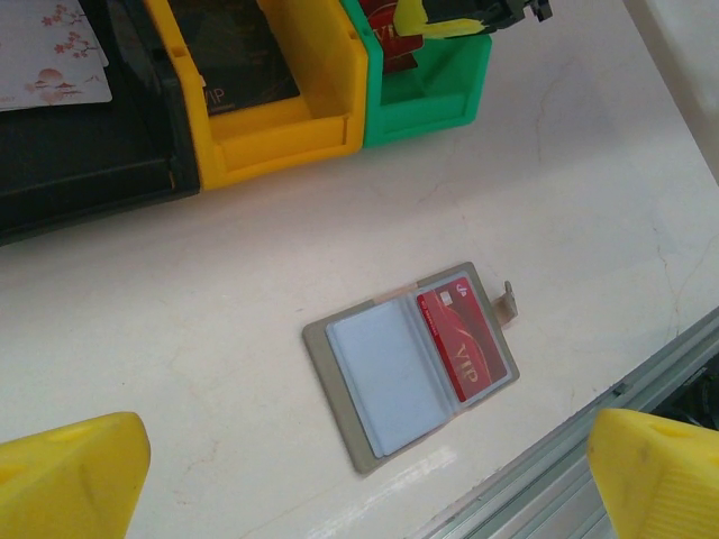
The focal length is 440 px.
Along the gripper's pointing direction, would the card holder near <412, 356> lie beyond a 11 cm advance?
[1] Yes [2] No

[1] Yes

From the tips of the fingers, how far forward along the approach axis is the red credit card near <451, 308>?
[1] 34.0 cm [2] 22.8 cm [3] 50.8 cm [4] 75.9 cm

[2] 22.8 cm

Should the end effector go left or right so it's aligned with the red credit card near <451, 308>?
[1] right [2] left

[1] right

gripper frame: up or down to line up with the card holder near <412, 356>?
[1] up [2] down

[2] down

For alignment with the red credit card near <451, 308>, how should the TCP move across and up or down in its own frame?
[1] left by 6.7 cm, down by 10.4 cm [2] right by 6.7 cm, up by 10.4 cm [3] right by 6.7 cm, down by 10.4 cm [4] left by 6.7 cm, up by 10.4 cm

[3] right by 6.7 cm, down by 10.4 cm

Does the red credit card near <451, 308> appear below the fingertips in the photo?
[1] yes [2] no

[2] no

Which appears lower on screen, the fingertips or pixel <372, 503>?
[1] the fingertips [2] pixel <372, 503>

[2] pixel <372, 503>

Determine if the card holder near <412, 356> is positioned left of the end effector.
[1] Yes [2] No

[2] No

